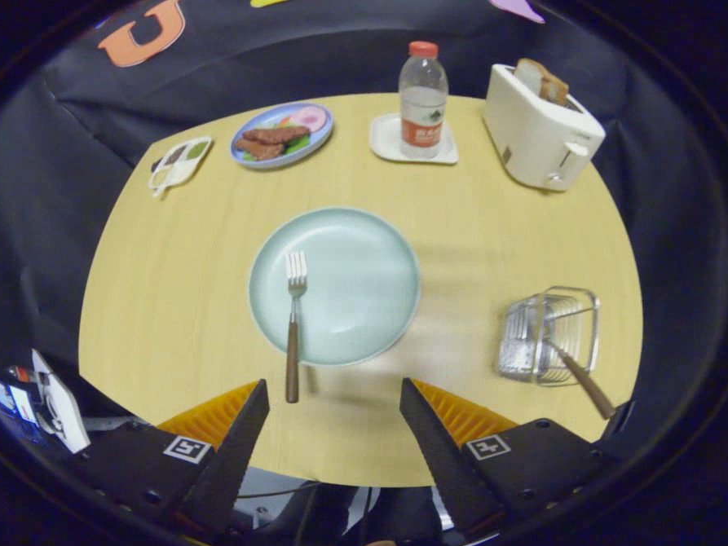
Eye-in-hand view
- Estimate depth: the plate at 361,291.
[a] 0.437 meters
[b] 0.152 meters
[c] 0.216 meters
[d] 0.307 meters
- d
- How much extra distance from the camera does the table at 174,301 have compared with the spot at 345,421?
[a] 0.118 meters
[b] 0.188 meters
[c] 0.297 meters
[d] 0.075 meters
- d
- Tell me how far it is between the spot at 286,261 and the plate at 361,291.
[a] 0.171 meters
[b] 0.107 meters
- b
- How far is the spot at 254,232 from me, looking through this camera?
[a] 0.764 meters
[b] 0.357 meters
- b
- The spot at 286,261 — depth?
[a] 0.519 meters
[b] 0.326 meters
[c] 0.827 meters
[d] 0.205 meters
- b
- More than 0.2 meters between the camera and the spot at 262,147?
[a] No
[b] Yes
- b
- Which one's nearer, the spot at 372,323 or the spot at 131,198?
[a] the spot at 372,323
[b] the spot at 131,198
- a
- From the camera, how far is the spot at 433,300?
[a] 0.298 meters
[b] 0.968 meters
[c] 0.537 meters
- a
